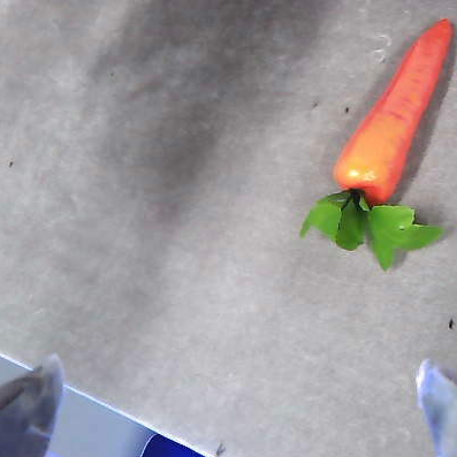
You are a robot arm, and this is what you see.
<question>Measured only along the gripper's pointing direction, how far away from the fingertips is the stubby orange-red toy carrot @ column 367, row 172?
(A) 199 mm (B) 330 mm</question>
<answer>A</answer>
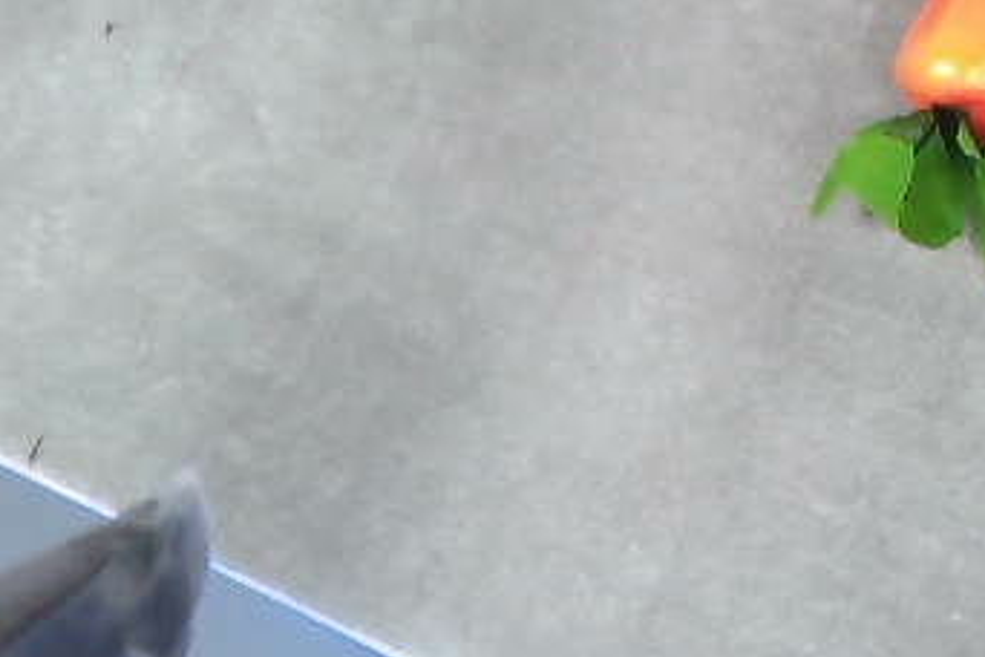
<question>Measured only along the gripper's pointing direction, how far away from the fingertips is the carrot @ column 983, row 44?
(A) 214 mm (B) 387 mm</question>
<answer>A</answer>
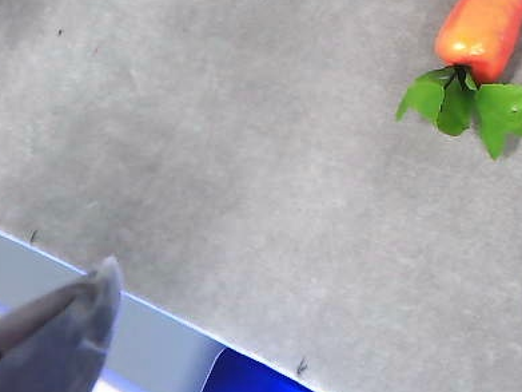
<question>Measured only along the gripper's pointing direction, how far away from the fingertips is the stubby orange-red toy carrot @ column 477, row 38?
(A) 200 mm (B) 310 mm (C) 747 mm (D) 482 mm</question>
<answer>A</answer>
